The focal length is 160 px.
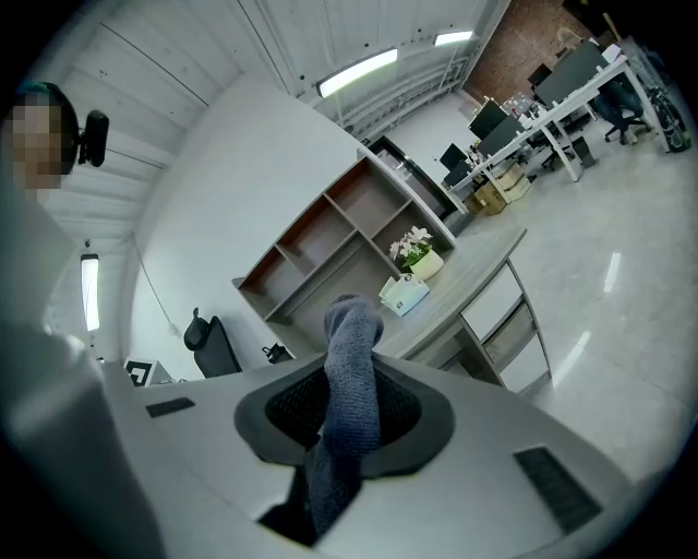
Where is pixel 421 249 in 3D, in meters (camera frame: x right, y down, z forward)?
(0.269, -0.092, 0.578)

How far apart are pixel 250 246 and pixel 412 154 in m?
3.790

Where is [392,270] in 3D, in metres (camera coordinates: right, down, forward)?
(0.204, -0.019, 0.768)

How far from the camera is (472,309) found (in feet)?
1.190

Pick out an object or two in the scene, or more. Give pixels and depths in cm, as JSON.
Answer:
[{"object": "cloth", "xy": [354, 326], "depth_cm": 9.8}]

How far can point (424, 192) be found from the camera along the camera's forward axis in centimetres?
318.3

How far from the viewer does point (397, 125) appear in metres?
2.901

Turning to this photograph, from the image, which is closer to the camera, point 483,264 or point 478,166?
point 483,264

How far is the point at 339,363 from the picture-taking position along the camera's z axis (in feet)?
0.272

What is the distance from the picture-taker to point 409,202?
0.621m

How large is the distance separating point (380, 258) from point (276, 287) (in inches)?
21.68

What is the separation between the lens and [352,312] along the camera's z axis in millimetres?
105

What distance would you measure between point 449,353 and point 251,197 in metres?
1.321

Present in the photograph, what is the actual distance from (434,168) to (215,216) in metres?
3.930

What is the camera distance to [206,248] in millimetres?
856

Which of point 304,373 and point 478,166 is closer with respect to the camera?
point 304,373

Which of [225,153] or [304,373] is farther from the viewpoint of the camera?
[225,153]

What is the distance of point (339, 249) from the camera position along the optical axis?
0.722 m
